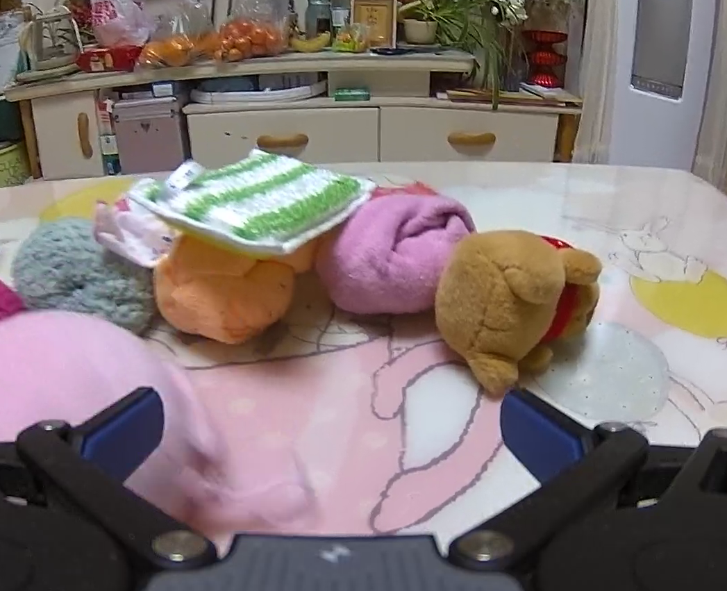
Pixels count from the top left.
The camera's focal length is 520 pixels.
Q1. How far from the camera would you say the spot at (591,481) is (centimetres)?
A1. 7.1 centimetres

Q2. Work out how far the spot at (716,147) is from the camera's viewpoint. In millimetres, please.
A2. 1175 millimetres

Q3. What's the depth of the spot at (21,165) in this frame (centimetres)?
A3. 126.9 centimetres

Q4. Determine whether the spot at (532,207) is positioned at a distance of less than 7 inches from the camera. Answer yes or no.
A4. no

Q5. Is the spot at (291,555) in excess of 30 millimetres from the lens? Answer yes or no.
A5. yes

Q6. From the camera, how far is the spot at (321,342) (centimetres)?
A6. 27.8 centimetres

